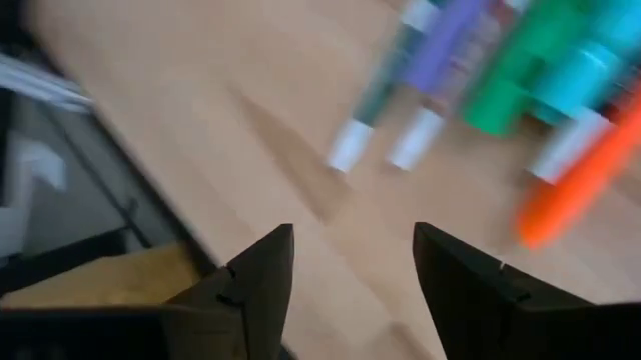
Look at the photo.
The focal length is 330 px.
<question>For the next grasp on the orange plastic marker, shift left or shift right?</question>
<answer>Right.</answer>
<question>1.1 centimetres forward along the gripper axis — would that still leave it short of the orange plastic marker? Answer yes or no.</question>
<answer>Yes.</answer>
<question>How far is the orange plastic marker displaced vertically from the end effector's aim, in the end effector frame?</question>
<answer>0.1 centimetres up.</answer>
